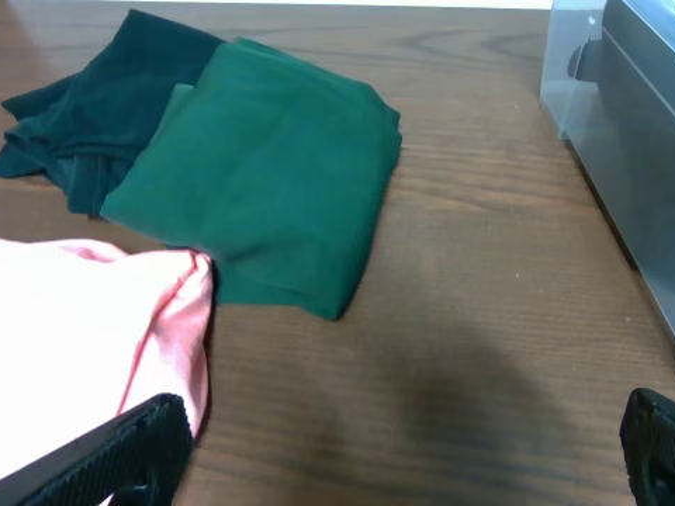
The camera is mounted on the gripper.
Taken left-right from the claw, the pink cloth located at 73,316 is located 6 inches left.
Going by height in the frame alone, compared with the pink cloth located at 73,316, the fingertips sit lower.
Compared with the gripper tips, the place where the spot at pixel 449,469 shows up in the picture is lower.
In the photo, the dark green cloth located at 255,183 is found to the left of the gripper.
